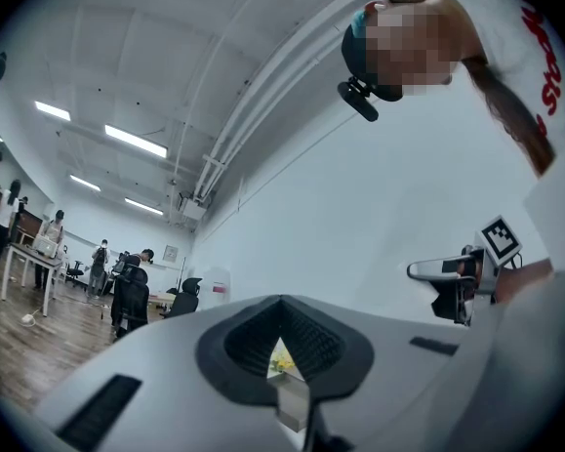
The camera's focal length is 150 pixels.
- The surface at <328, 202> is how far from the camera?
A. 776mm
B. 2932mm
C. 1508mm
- A.
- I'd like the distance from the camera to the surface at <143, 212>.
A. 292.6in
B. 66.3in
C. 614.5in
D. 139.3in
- D.
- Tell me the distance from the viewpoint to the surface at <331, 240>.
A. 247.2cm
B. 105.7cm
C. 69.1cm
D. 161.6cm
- C.
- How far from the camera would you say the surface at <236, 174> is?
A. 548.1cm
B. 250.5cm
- B.
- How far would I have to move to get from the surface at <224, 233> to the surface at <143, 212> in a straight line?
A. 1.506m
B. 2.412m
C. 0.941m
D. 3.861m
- D.
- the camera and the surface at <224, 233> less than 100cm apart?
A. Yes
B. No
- B.
